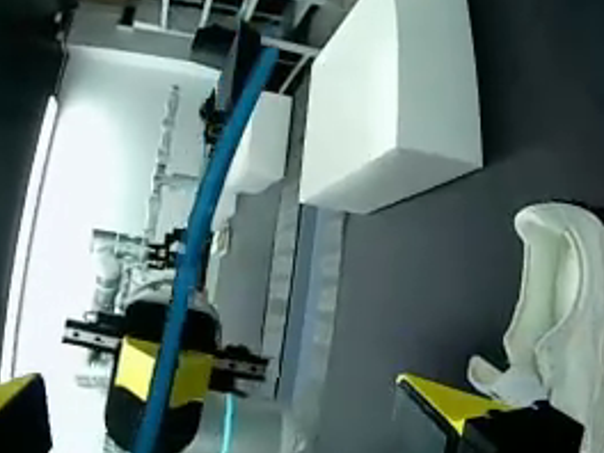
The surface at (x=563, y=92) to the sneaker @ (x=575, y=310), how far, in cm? Best guess: 26.7 centimeters.
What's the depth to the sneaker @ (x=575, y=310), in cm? It's 34.1 centimeters away.
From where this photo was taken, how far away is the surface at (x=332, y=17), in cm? The depth is 381.6 centimeters.
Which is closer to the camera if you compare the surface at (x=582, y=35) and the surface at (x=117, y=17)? The closer one is the surface at (x=582, y=35).
